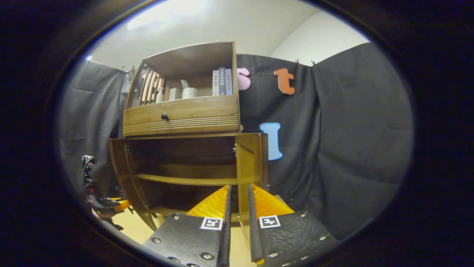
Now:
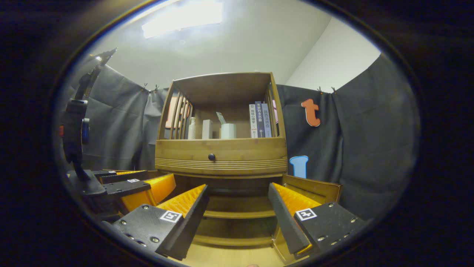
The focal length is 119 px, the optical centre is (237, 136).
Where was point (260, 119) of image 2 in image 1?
[222, 83]
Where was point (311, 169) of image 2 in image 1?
[284, 138]
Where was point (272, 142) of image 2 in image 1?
[223, 100]
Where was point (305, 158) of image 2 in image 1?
[277, 125]
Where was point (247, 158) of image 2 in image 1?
[196, 116]
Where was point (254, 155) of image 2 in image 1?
[203, 112]
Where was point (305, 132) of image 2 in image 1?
[277, 99]
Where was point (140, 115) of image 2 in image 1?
[117, 94]
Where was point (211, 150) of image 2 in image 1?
[165, 111]
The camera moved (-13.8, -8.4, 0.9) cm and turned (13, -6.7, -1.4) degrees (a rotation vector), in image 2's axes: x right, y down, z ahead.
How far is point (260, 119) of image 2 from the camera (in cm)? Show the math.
In image 1: (222, 83)
Lens distortion: too large to triangulate
Estimated depth: about 69.7 cm
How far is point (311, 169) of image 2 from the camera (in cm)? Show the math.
In image 1: (284, 138)
Lens distortion: too large to triangulate
Estimated depth: about 78.1 cm
